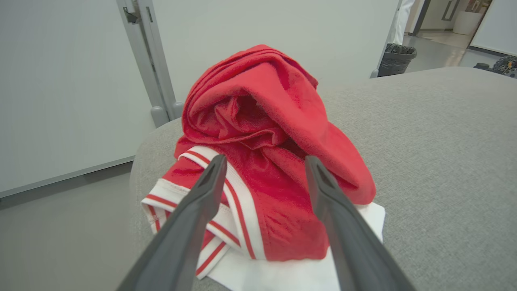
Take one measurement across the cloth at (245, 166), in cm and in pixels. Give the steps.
Real size ~ 16.7 cm
Opposite edges: (185, 105), (326, 249)
Size in pixels = sqrt((326 - 185)**2 + (249 - 105)**2) = 202 px
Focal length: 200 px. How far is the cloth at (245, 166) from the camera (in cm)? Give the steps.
Distance = focal length * real size / size in pixels = 200 * 16.7 / 202 = 16.5 cm
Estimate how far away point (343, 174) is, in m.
0.16
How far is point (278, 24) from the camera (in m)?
0.64
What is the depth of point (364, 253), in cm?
6.1
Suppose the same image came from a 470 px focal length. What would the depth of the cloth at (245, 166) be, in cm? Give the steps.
Distance = focal length * real size / size in pixels = 470 * 16.7 / 202 = 38.9 cm
